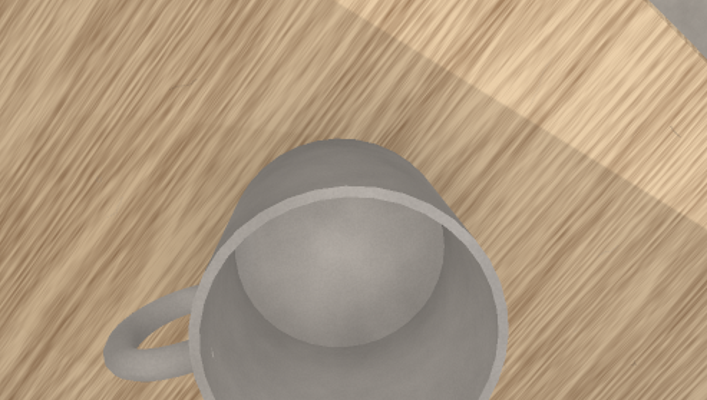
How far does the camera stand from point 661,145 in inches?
10.91

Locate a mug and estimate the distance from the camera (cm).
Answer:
(334,317), 28.2 cm

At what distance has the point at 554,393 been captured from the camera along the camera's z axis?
301mm

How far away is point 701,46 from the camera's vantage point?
43.40 inches

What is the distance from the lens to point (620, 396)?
0.993 feet

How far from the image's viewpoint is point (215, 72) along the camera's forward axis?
262 mm

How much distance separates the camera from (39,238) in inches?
10.73

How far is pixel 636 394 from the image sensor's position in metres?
0.30

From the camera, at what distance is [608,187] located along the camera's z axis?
28.0 cm
